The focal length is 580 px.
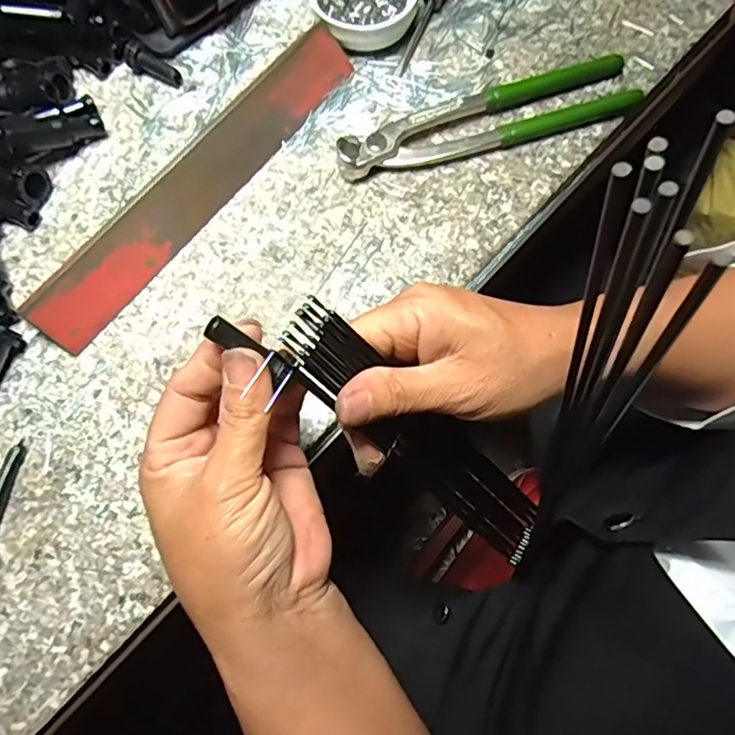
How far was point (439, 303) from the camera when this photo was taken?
0.248m

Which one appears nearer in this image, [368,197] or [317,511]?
[317,511]

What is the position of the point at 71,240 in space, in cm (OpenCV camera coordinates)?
(-18.3, -7.8, 37.7)

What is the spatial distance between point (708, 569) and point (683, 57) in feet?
1.172

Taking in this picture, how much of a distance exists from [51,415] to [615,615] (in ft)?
1.010

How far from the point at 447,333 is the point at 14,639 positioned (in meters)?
0.264

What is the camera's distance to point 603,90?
39.6 cm

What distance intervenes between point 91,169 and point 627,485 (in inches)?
15.08

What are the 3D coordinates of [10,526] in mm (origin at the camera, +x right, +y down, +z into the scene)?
(-189, 85, 315)

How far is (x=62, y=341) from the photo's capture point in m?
0.343

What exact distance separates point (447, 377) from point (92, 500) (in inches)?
8.11

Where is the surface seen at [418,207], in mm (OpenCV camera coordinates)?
(33, -100, 371)

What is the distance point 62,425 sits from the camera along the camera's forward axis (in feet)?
1.090

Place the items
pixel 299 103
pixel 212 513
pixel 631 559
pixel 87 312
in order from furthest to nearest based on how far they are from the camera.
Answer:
pixel 299 103
pixel 87 312
pixel 631 559
pixel 212 513

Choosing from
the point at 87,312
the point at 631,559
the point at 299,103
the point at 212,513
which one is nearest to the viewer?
the point at 212,513

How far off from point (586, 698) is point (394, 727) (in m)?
0.083

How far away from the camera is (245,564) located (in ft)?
0.696

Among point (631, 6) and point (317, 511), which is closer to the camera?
point (317, 511)

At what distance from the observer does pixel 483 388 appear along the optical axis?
246 mm

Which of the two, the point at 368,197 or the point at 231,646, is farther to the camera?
the point at 368,197

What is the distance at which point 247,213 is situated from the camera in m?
0.375

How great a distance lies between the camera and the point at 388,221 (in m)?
0.367

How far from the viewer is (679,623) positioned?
0.648ft
